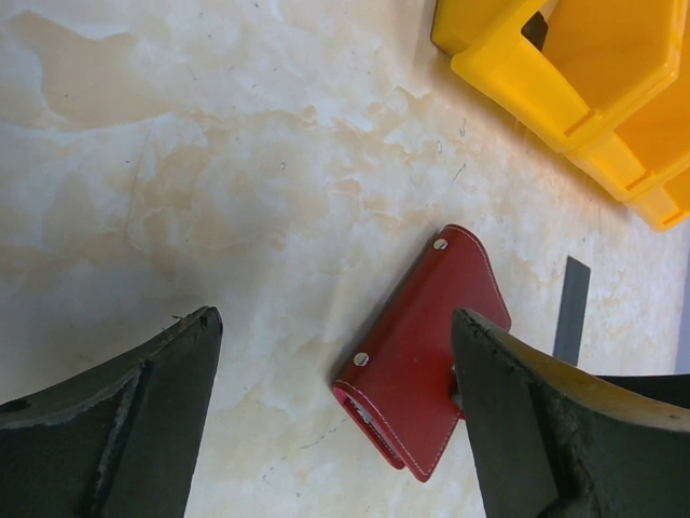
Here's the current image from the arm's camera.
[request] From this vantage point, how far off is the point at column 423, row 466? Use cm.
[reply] Its depth is about 22.0 centimeters.
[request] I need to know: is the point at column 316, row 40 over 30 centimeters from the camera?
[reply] Nope.
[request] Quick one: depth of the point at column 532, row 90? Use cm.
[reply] Roughly 23.3 centimeters from the viewpoint.
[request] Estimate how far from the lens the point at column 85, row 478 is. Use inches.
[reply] Around 2.7 inches.
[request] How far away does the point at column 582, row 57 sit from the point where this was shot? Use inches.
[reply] 10.9 inches from the camera.
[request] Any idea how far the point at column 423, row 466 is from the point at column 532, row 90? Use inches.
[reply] It's about 7.5 inches.
